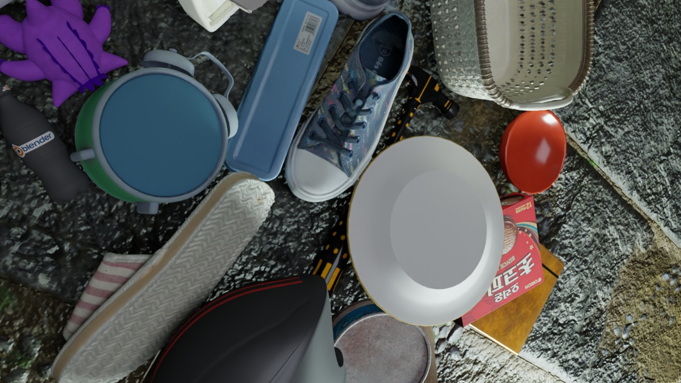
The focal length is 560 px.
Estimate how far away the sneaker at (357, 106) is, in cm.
60.6
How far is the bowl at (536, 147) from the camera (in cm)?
79.4
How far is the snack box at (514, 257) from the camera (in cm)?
76.2
